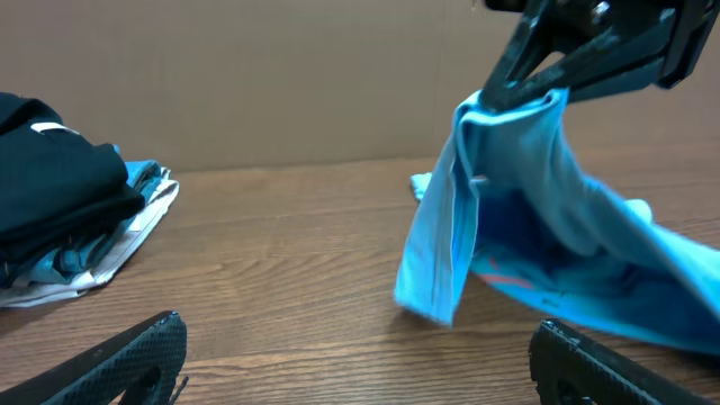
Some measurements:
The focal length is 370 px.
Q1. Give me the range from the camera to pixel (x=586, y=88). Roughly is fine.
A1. 17 cm

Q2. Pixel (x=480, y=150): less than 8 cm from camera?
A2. No

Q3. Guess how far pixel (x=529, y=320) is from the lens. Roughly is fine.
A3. 32 cm

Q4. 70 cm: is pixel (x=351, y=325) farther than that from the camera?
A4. No

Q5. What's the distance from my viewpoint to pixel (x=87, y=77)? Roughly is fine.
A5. 51 cm

